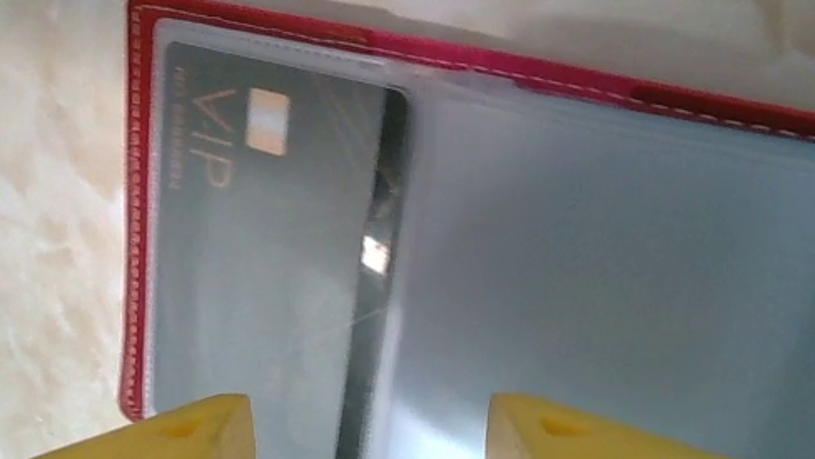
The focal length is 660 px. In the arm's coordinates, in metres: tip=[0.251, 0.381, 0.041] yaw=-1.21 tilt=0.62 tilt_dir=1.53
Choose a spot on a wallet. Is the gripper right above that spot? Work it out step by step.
Wallet: pixel (136, 204)
Where the gripper would land: (446, 356)
Error right in the image ≈ -0.080 m
Error up in the image ≈ 0.015 m
Image right, in the arm's axes = (cos(yaw), sin(yaw)) = (cos(-1.21), sin(-1.21)) = (0.353, -0.936)
Image up, in the arm's axes = (-sin(yaw), cos(yaw)) = (0.936, 0.353)
Move = error right · image right + error up · image up = -0.080 · (0.353, -0.936) + 0.015 · (0.936, 0.353) = (-0.014, 0.080) m
Goal = tip + move = (0.251, 0.381) + (-0.014, 0.080) = (0.237, 0.461) m
Length of the move = √((-0.014)² + 0.080²) = 0.081 m
Lined up (within 0.02 m)? 0.081 ≥ 0.02, so no
